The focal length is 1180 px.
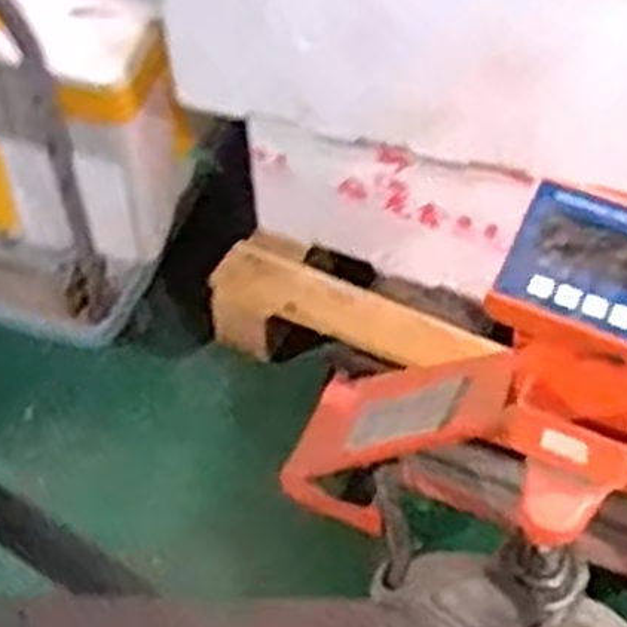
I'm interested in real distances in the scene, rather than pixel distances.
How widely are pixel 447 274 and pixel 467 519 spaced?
1.143ft

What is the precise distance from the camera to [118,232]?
167.4cm

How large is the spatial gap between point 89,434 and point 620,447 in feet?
3.341

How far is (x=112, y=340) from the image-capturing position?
1.787 m

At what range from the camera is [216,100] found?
137.1 cm

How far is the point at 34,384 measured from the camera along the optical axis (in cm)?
186.4

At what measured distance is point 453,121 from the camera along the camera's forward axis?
127.1cm

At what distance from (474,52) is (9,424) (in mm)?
1049

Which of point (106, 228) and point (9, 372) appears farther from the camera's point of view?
point (9, 372)

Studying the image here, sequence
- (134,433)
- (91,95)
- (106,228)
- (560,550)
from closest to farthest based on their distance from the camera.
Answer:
(560,550) → (91,95) → (106,228) → (134,433)

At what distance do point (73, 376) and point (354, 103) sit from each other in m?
0.757

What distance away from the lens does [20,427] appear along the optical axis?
1886 millimetres

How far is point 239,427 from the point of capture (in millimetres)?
1792

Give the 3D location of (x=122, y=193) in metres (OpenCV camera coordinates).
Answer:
(-0.266, -0.166, 1.626)

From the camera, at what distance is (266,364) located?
1.772 metres

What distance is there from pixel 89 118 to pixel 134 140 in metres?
0.069

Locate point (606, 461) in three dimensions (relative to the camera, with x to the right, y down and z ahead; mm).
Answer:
(257, 128, 1055)

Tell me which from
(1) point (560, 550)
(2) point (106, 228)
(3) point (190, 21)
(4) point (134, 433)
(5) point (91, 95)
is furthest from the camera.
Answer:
(4) point (134, 433)

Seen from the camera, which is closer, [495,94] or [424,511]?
[495,94]

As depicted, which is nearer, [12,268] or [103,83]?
[103,83]

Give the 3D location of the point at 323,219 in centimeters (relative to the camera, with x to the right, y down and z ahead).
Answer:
(1.4, -13.7, 170.4)

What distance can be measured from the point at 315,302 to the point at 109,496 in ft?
1.525

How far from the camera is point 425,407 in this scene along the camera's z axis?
1364 millimetres
